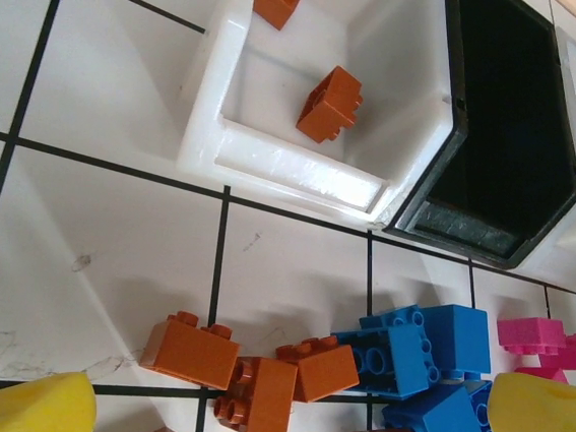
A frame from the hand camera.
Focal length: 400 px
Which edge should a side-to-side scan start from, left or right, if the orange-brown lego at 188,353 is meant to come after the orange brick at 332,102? right
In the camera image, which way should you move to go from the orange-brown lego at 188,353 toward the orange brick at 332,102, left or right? right
